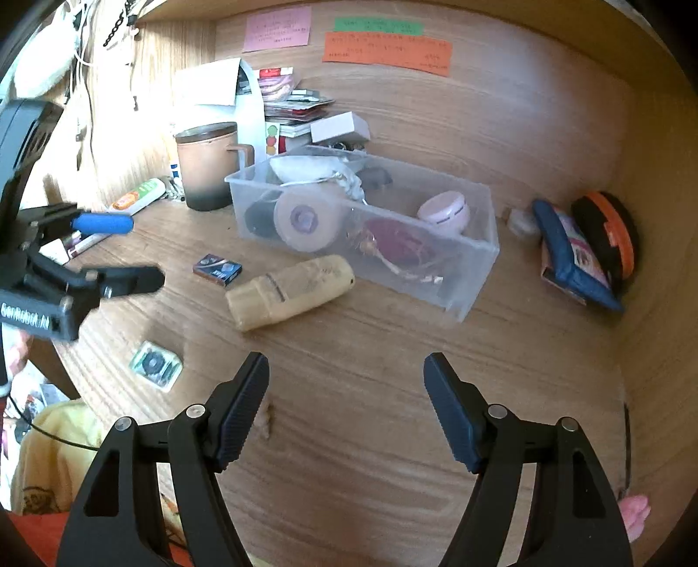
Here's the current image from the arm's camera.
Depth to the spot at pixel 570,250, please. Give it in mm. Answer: I'd estimate 229 millimetres.
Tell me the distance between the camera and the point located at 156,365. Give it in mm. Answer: Close to 148 millimetres.
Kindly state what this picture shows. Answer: The picture shows black robotic grippers over a wooden desk on which a translucent bin, a beige bottle, a mug, pouches and other small items are placed.
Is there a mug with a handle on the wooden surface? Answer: Yes, there is.
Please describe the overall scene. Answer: A wooden desk with a curved back panel holds a translucent plastic bin of assorted items, with a brownish mug and a stack of small objects behind it and to its left. A beige bottle lies on its side in front of the bin, near two small items, and blue and black-and-orange pouches rest at the right. Handwritten paper notes are attached to the back panel, while black gripper jaws extend into view from the bottom and the left.
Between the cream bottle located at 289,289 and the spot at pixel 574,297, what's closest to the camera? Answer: The cream bottle located at 289,289.
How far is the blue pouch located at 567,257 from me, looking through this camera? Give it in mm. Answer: Depth: 225 millimetres.
